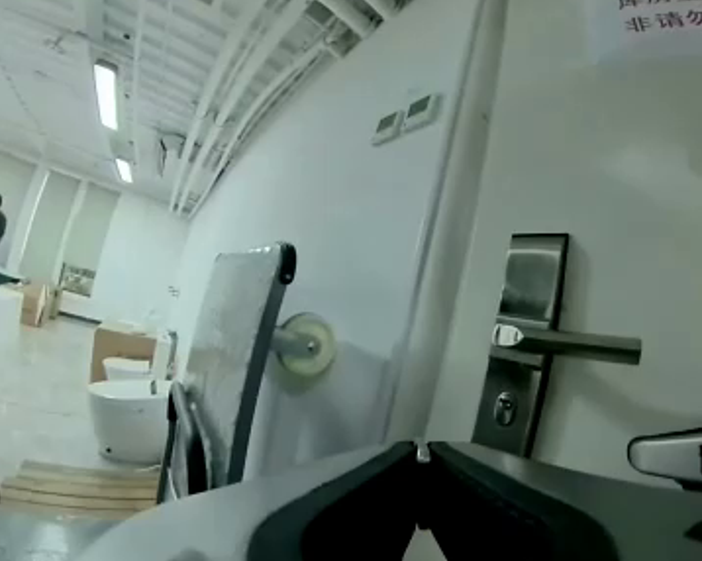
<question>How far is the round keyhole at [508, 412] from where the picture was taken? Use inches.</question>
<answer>10.1</answer>
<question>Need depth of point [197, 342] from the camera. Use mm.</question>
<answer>874</answer>
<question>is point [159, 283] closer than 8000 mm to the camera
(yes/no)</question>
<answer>yes</answer>
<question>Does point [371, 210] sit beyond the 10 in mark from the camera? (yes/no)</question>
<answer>yes</answer>
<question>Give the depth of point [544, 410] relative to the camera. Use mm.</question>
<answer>241</answer>
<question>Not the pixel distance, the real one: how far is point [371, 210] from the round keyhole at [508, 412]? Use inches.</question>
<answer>19.7</answer>
